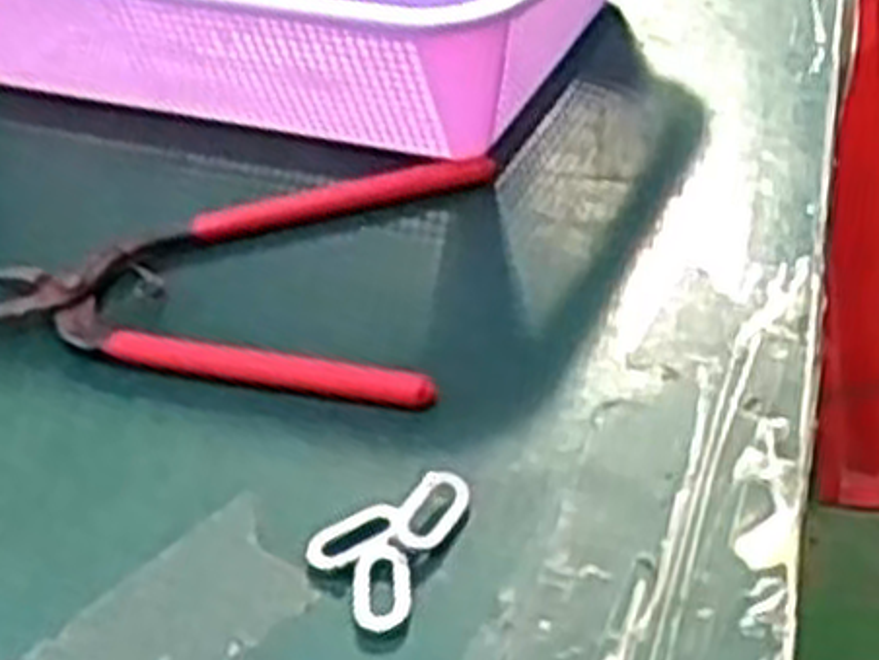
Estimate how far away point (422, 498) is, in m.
0.38
